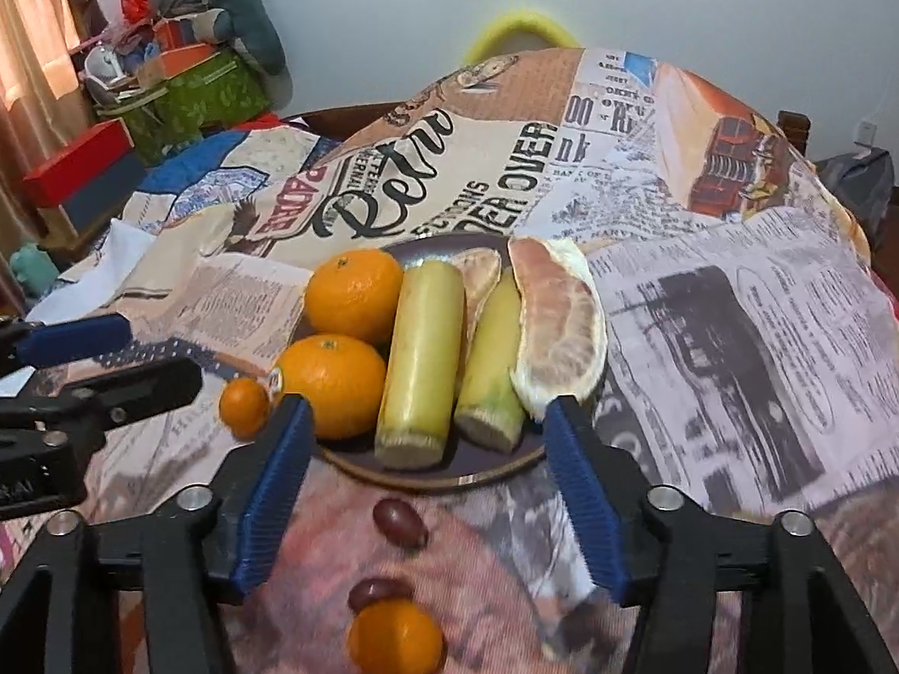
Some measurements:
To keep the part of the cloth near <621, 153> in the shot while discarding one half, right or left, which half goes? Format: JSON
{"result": "left"}
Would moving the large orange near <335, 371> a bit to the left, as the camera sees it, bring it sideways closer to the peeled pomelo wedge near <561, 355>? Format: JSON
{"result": "no"}
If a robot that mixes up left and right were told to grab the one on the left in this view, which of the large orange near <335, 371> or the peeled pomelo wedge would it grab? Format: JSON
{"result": "the peeled pomelo wedge"}
